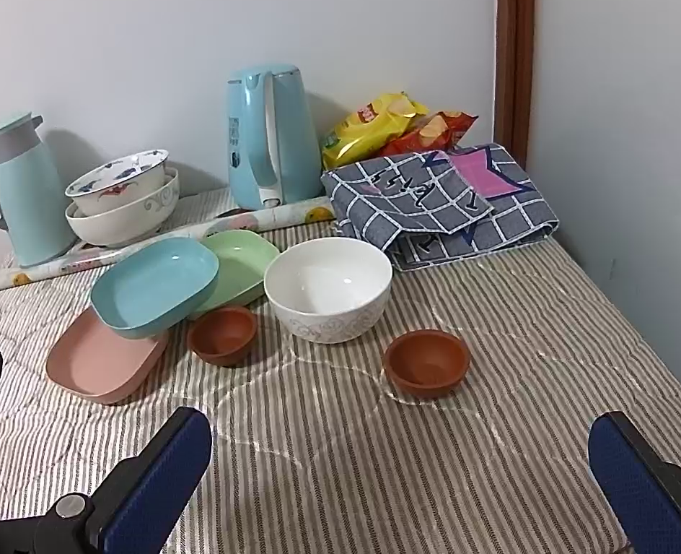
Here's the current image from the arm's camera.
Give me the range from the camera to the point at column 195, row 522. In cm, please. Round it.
Its depth is about 29 centimetres.
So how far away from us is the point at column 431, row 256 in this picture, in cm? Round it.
The camera is 52 centimetres from the point at column 431, row 256.
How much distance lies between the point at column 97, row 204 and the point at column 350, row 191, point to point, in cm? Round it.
Somewhere around 36 centimetres.
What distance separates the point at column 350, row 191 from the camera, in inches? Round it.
I'd estimate 21 inches.
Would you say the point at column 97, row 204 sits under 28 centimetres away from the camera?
no
